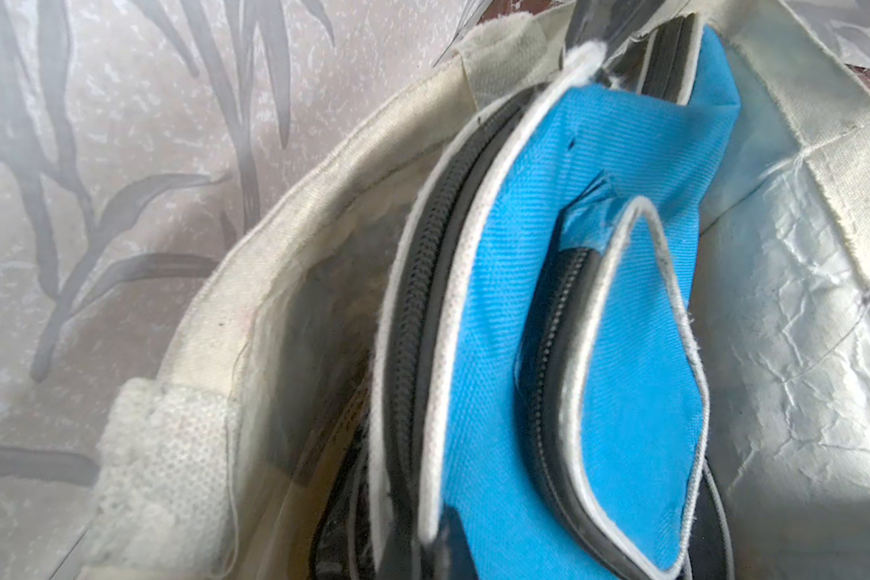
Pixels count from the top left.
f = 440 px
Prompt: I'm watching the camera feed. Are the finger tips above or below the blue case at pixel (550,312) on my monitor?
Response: Below

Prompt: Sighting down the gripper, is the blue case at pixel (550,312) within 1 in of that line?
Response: No

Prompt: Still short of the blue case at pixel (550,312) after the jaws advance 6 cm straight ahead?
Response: No

